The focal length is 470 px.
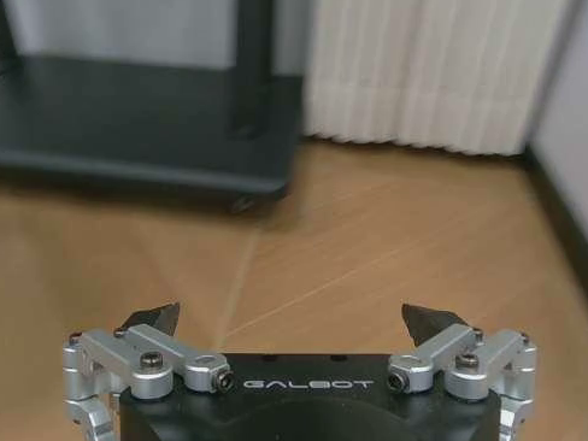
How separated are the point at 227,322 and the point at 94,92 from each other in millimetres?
530

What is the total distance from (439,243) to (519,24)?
0.358m

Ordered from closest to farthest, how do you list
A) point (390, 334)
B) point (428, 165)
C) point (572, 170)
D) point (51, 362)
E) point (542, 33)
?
point (51, 362) < point (390, 334) < point (572, 170) < point (542, 33) < point (428, 165)

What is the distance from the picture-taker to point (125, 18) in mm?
920

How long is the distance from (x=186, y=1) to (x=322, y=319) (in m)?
0.680

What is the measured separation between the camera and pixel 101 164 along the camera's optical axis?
622 mm

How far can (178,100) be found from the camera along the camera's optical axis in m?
0.813

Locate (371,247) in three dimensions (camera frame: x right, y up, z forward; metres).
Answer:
(0.108, -0.038, 0.669)

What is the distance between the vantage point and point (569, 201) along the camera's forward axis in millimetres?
639

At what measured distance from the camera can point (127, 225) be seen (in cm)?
66.8

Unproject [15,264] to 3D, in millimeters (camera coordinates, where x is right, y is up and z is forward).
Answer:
(-361, -57, 593)

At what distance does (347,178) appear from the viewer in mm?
804

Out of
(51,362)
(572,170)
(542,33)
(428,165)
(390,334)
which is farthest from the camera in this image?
(428,165)

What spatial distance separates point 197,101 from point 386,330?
0.506 meters

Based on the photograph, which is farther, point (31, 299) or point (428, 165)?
point (428, 165)

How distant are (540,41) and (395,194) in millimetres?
318

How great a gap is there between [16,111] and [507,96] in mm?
809

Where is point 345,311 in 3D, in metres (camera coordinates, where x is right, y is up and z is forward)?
(0.060, -0.108, 0.568)

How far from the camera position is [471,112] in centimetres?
79.8

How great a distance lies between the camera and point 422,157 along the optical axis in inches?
34.59

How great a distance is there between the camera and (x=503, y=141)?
0.820 metres

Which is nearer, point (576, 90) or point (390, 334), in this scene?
point (390, 334)
